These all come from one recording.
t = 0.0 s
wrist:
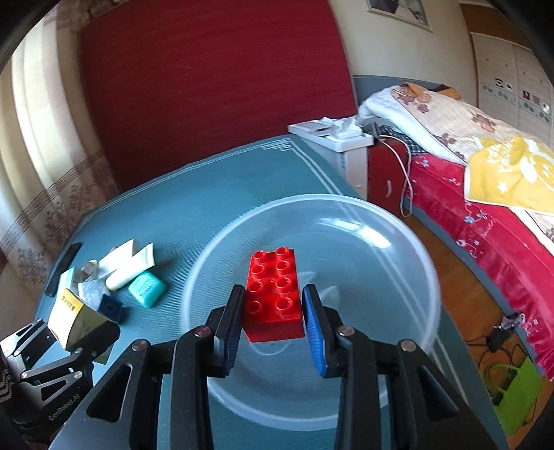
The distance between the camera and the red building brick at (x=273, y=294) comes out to 118 mm.
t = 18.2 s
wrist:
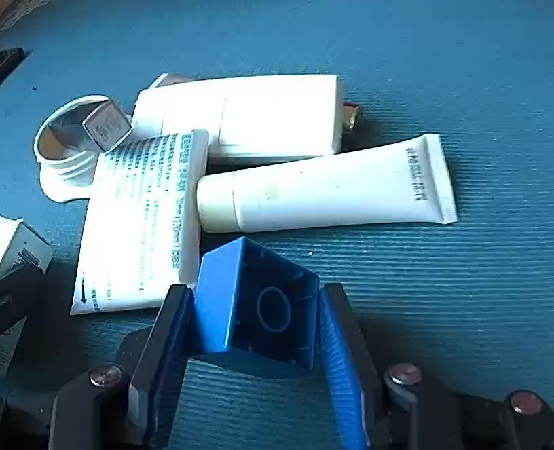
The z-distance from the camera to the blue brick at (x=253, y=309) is 107 mm.
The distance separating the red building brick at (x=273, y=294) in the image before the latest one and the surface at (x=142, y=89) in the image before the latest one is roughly 1353 mm.
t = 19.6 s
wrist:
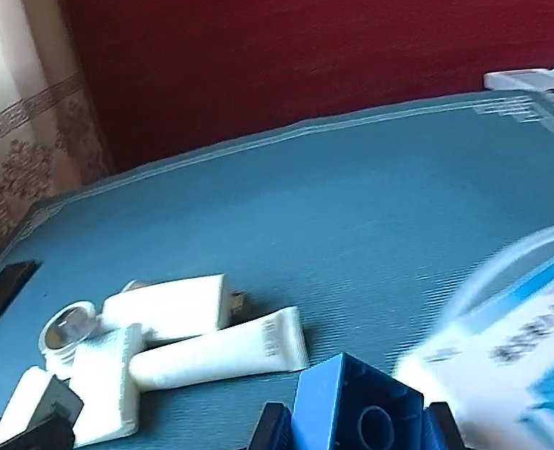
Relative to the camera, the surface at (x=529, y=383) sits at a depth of 125 mm.
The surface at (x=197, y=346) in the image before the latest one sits 104 mm from the camera.
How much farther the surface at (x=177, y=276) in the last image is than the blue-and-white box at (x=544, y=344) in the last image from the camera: 211 mm.
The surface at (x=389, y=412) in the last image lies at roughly 103 mm from the camera.
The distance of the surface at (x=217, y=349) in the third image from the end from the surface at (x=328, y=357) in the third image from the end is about 42 mm.
